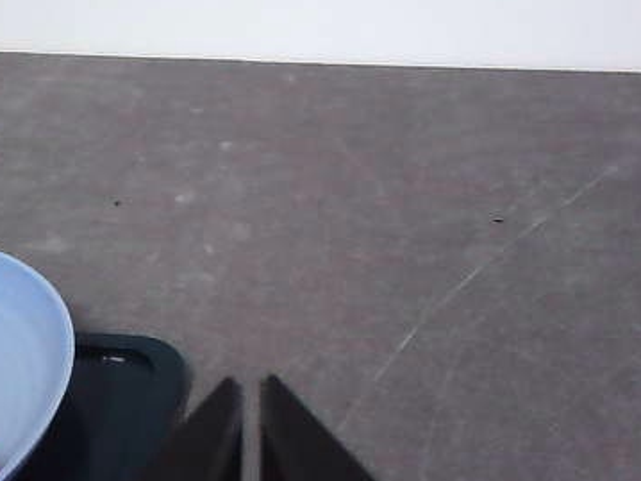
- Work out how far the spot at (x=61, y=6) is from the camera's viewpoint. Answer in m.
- 0.681 meters.
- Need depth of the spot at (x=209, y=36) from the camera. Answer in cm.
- 69.7 centimeters.
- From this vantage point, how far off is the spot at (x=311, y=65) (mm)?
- 713 millimeters.
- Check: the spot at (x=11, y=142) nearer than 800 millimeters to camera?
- Yes.
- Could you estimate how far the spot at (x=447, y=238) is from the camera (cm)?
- 45.6 centimeters.
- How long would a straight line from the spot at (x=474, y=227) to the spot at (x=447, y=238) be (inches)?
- 0.8 inches.
